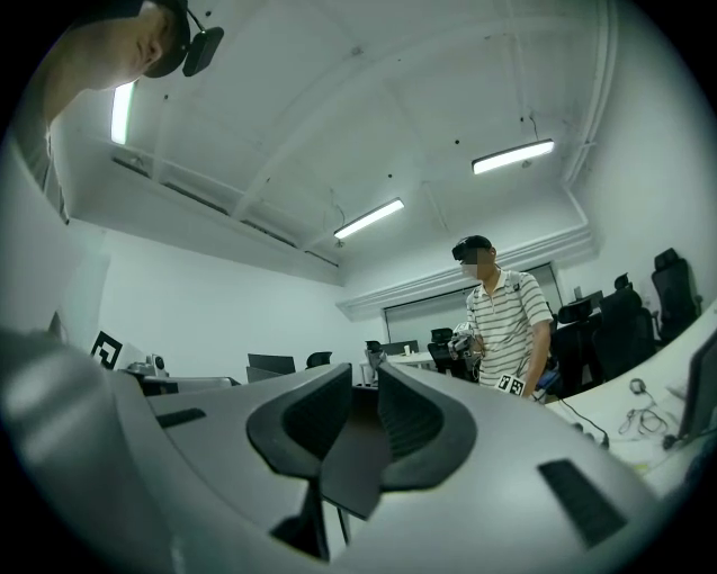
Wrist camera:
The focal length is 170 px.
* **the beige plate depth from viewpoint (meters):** Not in the image
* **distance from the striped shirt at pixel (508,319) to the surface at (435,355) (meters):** 1.54
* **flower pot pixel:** Not found
